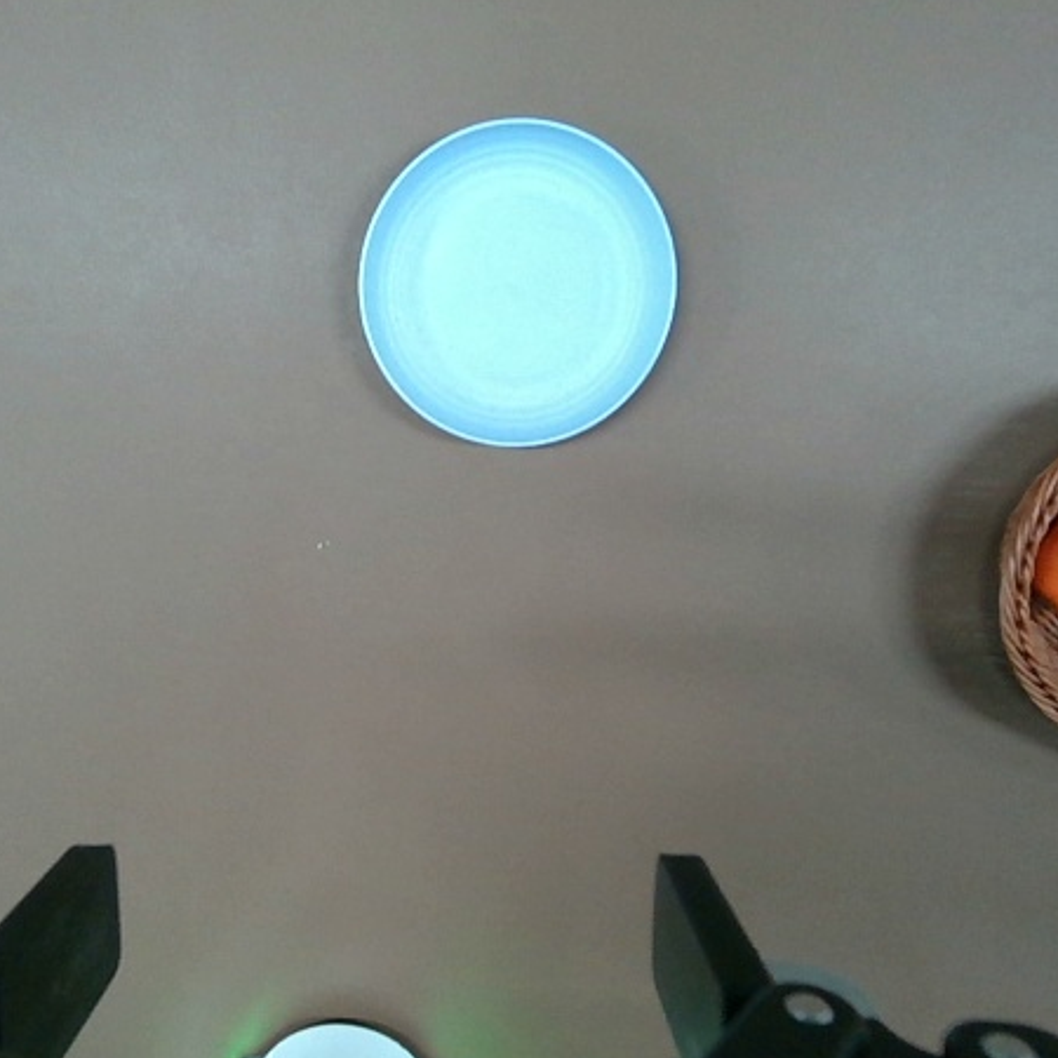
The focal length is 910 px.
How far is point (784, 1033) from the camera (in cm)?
10.1
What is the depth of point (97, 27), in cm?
56.3
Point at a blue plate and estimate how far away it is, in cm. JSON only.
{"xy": [520, 280], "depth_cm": 58.4}
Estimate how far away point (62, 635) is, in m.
0.657
